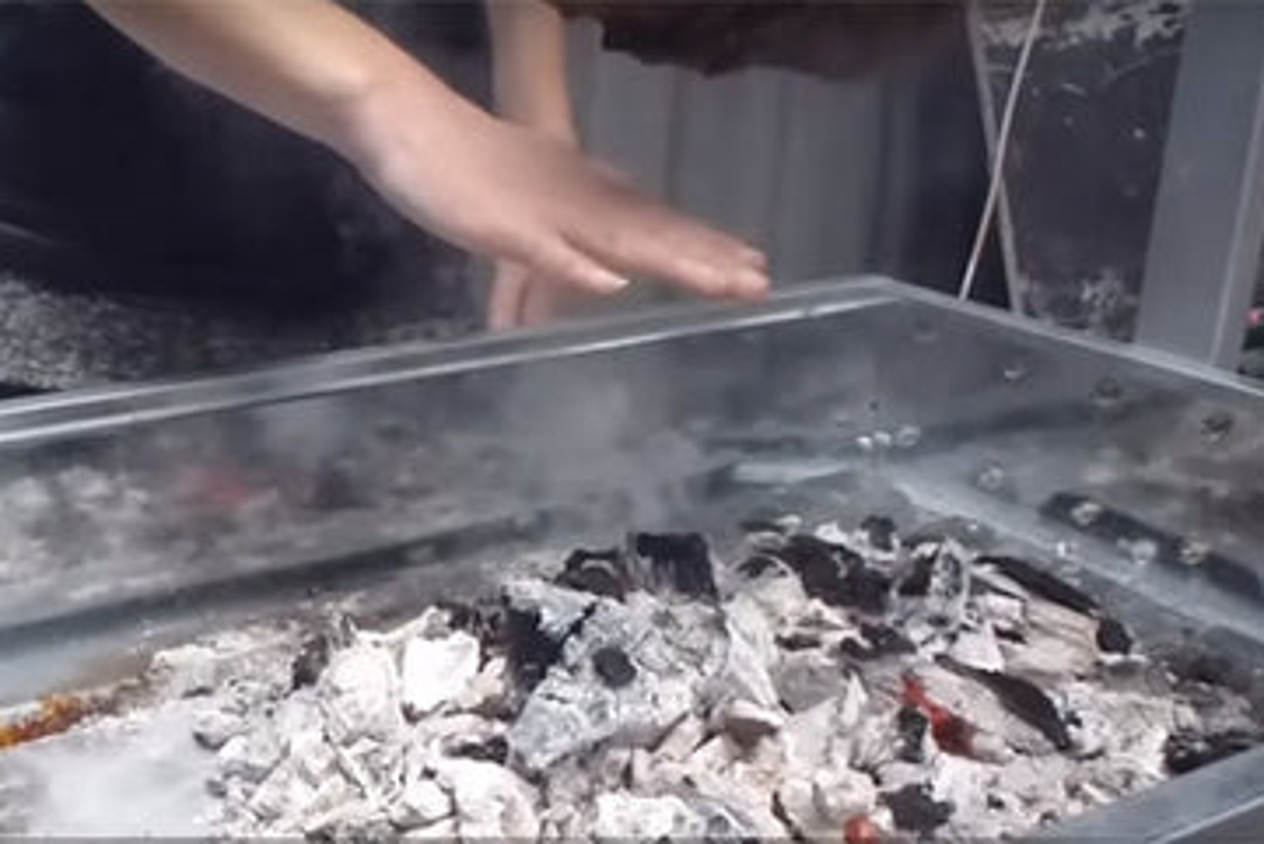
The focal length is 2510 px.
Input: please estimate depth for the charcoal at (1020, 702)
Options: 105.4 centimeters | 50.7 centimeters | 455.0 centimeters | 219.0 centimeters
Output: 105.4 centimeters
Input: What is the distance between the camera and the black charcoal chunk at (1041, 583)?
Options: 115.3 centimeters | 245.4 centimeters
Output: 115.3 centimeters
